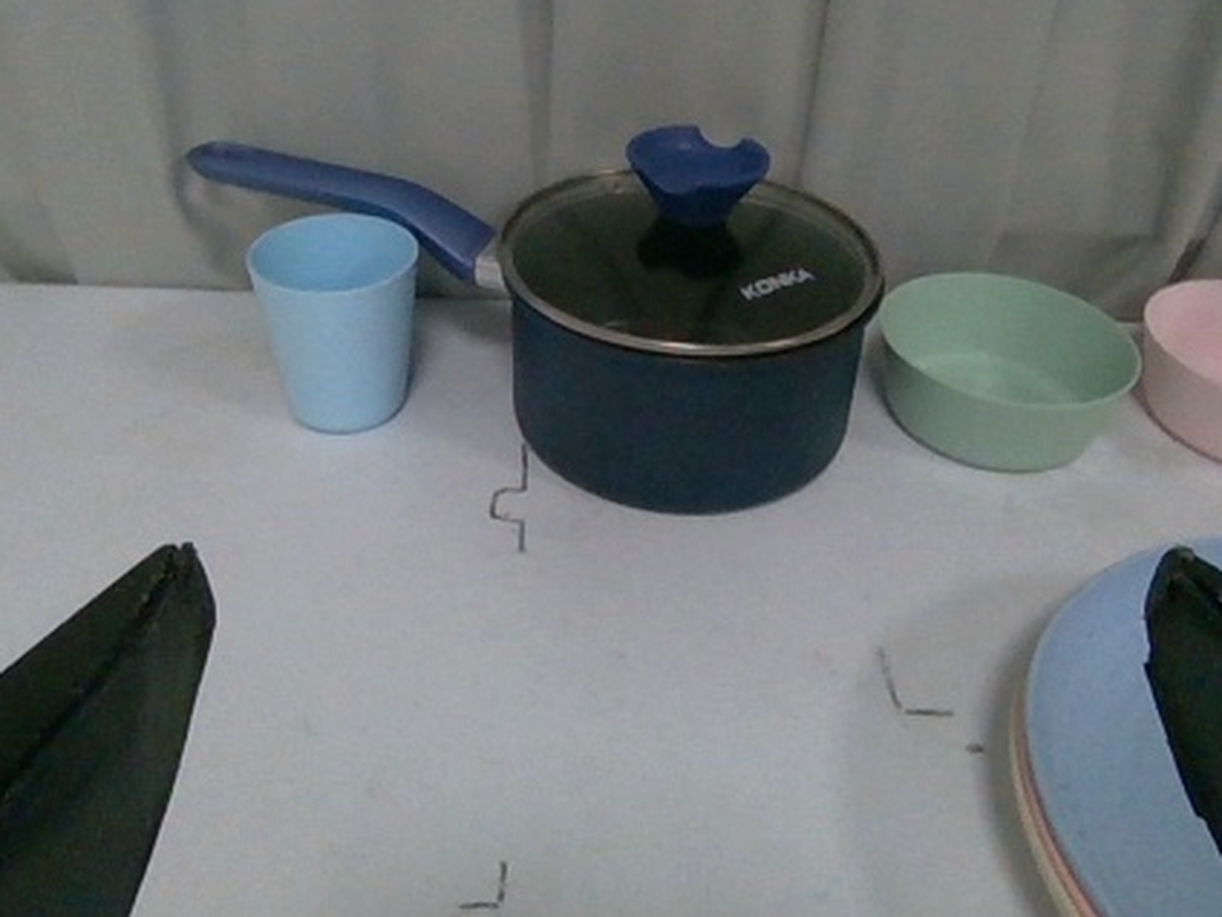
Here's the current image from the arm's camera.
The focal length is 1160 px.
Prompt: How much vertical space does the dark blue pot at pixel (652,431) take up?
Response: 0.079 metres.

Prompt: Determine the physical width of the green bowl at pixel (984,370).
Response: 0.116 metres.

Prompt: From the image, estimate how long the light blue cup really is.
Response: 0.103 metres.

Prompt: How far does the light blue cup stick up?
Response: 0.086 metres.

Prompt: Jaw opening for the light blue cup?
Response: 0.064 metres.

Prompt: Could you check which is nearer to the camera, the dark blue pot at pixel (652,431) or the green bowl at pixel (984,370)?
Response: The dark blue pot.

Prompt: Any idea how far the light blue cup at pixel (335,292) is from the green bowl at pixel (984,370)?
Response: 0.335 metres.

